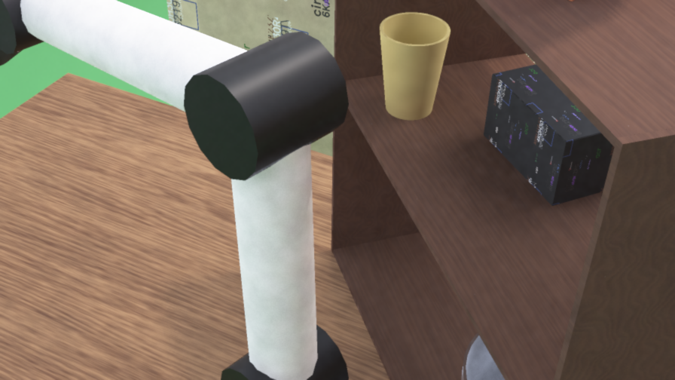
How far off is the spot at x=469, y=326 from whoever took this picture (millimeters)? Format: JSON
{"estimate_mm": 1021}
What's the straight distance from the box at x=546, y=136 over to the cup at x=412, y=62 (millimeters)? Format: JSON
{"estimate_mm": 156}
Which one's further back, the spot at x=151, y=68 or the box at x=546, y=136? Format: JSON
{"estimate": "box at x=546, y=136"}
The cup at x=412, y=62 or the spot at x=372, y=316, farther from camera? Format: JSON
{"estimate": "spot at x=372, y=316"}
How far away from the viewer does the spot at x=468, y=206 sit (millimeters)? Format: JSON
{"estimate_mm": 800}
Looking at this photo, what's the depth of the spot at x=408, y=376 (millimeters)? Format: JSON
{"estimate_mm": 961}
Need depth of the spot at x=237, y=2 from the camera. Answer in millimeters. Format: JSON
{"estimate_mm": 1593}
distance camera the spot at x=76, y=142
Answer in millimeters. Format: JSON
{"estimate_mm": 1305}
